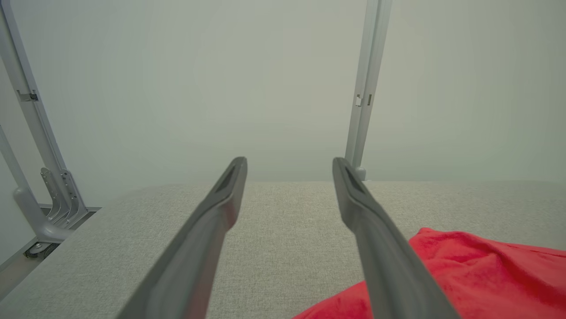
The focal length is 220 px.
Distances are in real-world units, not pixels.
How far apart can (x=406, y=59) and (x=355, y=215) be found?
714 mm

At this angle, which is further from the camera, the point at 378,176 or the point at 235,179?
the point at 378,176

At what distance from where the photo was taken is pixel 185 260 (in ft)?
0.192

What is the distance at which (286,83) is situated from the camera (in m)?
0.640

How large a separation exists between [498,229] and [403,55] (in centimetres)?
51.1

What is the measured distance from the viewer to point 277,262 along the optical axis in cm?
26.3

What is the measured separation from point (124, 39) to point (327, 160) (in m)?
0.704

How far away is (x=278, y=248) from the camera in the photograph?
0.922ft

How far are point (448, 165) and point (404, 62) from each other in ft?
1.383

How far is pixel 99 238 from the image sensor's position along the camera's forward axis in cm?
30.5

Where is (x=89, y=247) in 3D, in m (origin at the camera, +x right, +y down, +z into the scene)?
(-0.272, 0.134, 0.290)

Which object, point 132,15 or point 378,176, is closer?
point 132,15

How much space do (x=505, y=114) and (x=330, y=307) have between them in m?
0.913

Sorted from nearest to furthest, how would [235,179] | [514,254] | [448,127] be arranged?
[235,179]
[514,254]
[448,127]

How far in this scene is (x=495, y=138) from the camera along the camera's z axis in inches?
28.93

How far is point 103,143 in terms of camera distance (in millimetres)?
696

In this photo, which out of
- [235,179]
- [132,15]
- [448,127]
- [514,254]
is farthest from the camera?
[448,127]

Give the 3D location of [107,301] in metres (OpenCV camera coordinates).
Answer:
(-0.189, 0.160, 0.219)

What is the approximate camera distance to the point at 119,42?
22.73 inches

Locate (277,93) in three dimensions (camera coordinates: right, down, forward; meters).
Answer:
(-0.015, -0.179, 0.650)

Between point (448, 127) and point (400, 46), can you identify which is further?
point (448, 127)

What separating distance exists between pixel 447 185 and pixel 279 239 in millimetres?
396

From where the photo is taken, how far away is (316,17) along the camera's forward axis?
57.4cm
